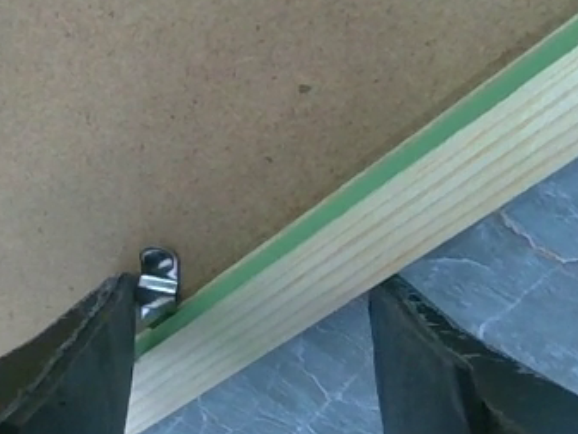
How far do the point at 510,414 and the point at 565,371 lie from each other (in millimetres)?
93

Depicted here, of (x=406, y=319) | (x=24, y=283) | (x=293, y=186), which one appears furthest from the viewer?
(x=24, y=283)

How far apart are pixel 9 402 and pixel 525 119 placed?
8.3 cm

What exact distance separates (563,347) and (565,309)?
0.43 inches

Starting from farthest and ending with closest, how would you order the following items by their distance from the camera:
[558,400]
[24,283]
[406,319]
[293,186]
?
[24,283], [293,186], [406,319], [558,400]

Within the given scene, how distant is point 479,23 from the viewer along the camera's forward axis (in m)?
0.117

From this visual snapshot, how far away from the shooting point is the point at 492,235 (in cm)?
14.6

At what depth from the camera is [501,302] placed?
0.155m

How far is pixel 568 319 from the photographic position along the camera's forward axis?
0.511ft

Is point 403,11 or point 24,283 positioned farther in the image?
point 24,283

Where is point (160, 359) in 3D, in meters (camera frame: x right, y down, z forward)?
(-0.027, 0.030, 0.156)

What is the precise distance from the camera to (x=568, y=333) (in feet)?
0.520

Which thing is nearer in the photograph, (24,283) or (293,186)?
(293,186)

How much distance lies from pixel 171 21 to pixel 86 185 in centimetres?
3.9

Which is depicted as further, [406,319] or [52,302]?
[52,302]

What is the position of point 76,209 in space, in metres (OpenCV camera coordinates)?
(-0.042, -0.002, 0.147)

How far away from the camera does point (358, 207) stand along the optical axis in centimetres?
13.0

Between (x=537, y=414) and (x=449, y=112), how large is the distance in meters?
0.056

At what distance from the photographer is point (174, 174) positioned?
13.9cm

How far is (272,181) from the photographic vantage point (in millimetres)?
138

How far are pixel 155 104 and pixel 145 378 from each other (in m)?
0.062

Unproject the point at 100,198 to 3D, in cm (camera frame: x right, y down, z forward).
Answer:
(-3.7, -0.4, 14.4)

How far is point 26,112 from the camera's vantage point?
0.441 feet
